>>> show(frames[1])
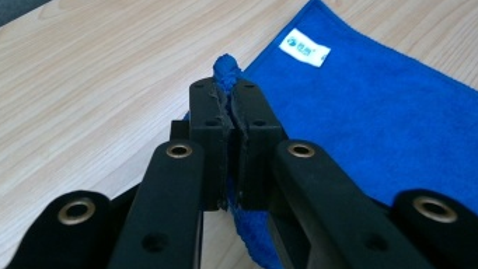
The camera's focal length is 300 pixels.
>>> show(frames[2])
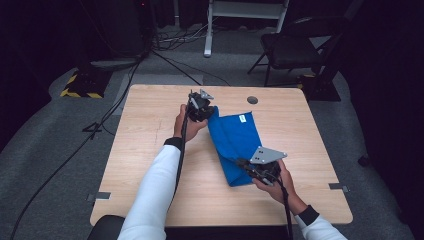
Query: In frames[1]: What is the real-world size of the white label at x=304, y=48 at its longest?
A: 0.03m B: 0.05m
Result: A: 0.03m
